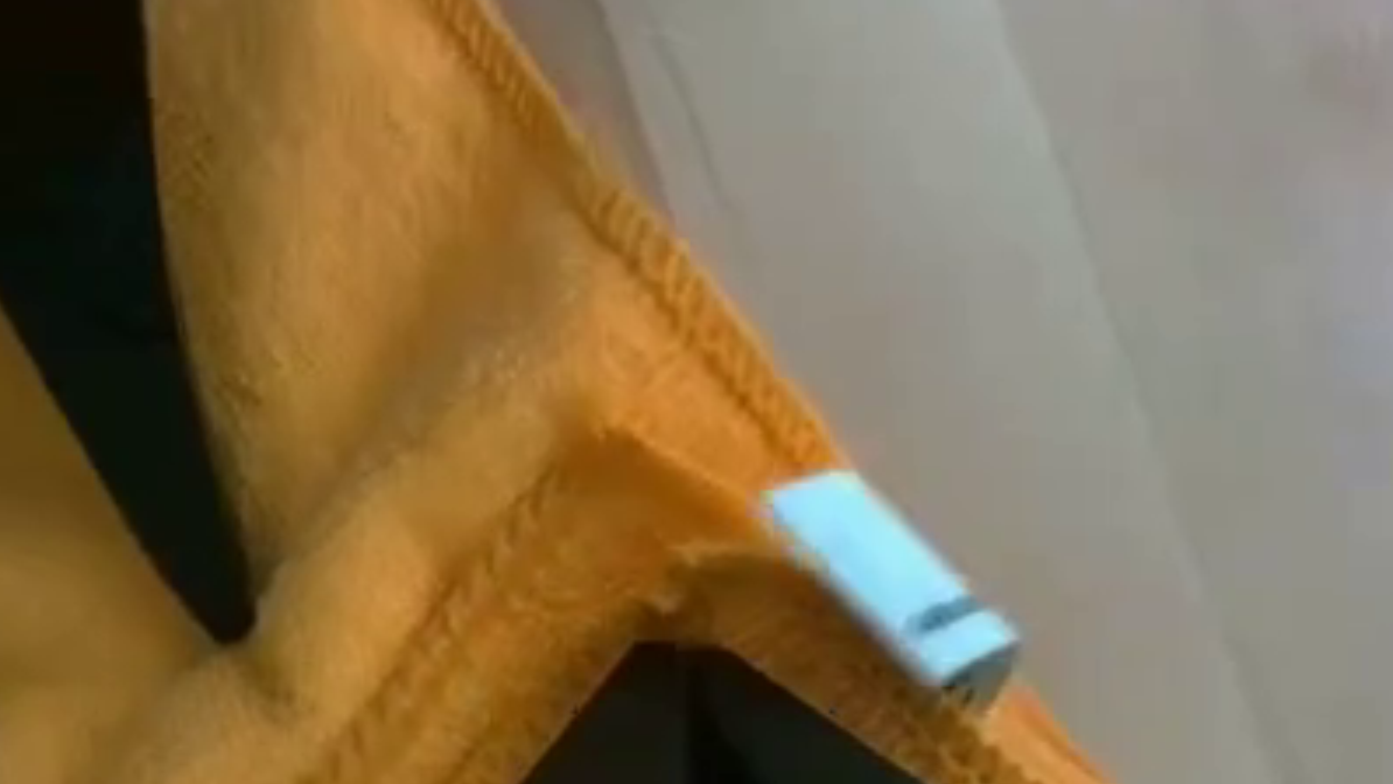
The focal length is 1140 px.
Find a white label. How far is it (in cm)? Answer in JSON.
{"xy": [894, 596], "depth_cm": 11.2}
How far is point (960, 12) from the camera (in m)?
0.139
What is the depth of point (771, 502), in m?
0.119
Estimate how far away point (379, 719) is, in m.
0.124
